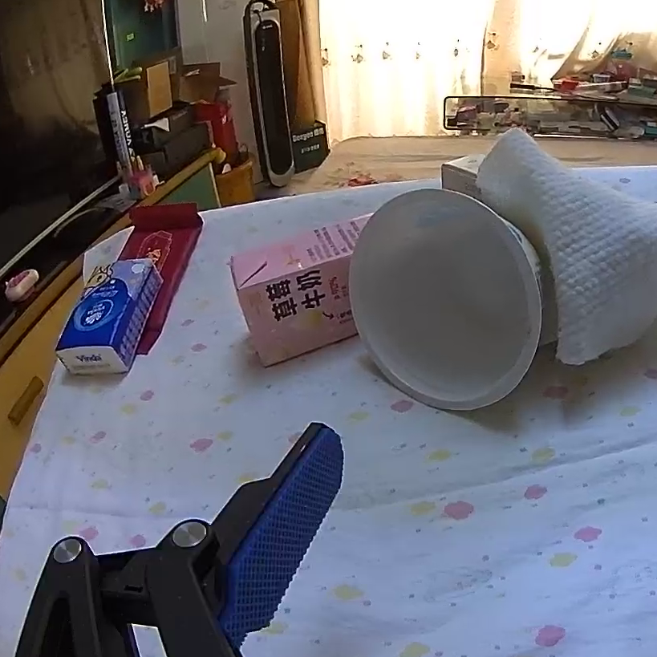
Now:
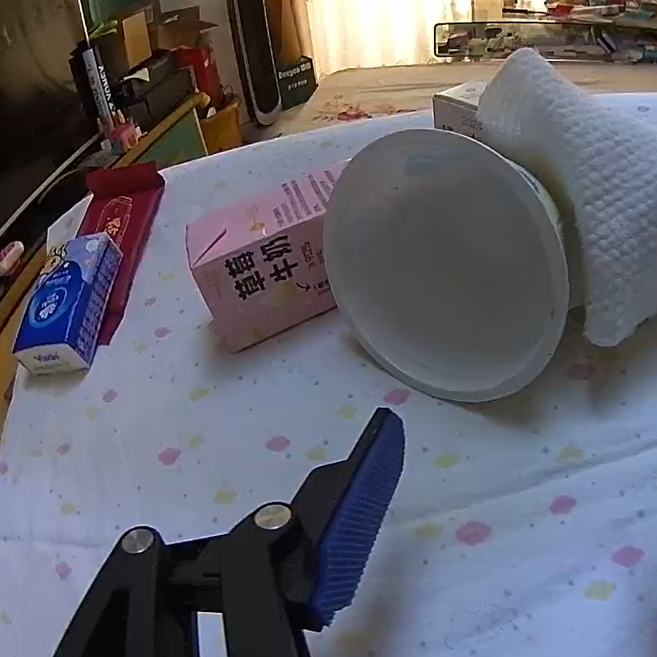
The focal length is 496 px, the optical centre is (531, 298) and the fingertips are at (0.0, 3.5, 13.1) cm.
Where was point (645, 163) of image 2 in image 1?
[606, 219]
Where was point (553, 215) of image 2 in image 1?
[532, 259]
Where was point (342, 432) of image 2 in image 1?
[355, 431]
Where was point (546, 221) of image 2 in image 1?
[526, 264]
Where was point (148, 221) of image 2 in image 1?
[187, 255]
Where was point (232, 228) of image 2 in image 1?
[271, 261]
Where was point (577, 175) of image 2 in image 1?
[551, 228]
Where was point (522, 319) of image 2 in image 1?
[503, 345]
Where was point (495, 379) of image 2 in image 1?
[479, 392]
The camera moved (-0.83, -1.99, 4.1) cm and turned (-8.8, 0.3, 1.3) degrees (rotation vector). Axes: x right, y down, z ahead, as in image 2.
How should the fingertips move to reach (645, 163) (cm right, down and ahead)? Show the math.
Match in image 1: (606, 219)
Lens distortion: too large to triangulate
Depth by eye ≈ 15.5 cm
Right of the camera ≈ 3.7 cm
Down from the camera ≈ -4.4 cm
Offset = (right, down, depth) − fingertips = (3.7, -4.4, 15.5) − (0.0, 3.5, 13.1) = (3.7, -7.9, 2.4) cm
Between the fingers? no
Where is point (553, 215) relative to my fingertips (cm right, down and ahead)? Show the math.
Match in image 1: (532, 259)
Lens distortion: small
With the camera's turn undone = (532, 259) rotated by (8.8, -0.3, -1.3) degrees = (528, 181)
Disparity in y = 181 − 215 = -34 px
Pixels from centre = 181 − 298 = -117 px
Depth = (focal length × move down − pixels from centre × move ahead) / disparity = (496 × (-1.99) − (-117) × 4.1) / (-34) = (-987.04 − (-479.7)) / (-34) = -507.34 / (-34) = 14.9 cm
Right of the camera = (x − centre x) × depth / focal length = (553 − 531) × 14.9 / 496 = 0.7 cm
Down from the camera = (y − centre y) × depth / focal length = (215 − 298) × 14.9 / 496 = -2.5 cm
Offset = (right, down, depth) − fingertips = (0.7, -2.5, 14.9) − (0.0, 3.5, 13.1) = (0.7, -6.0, 1.8) cm
Between the fingers? no
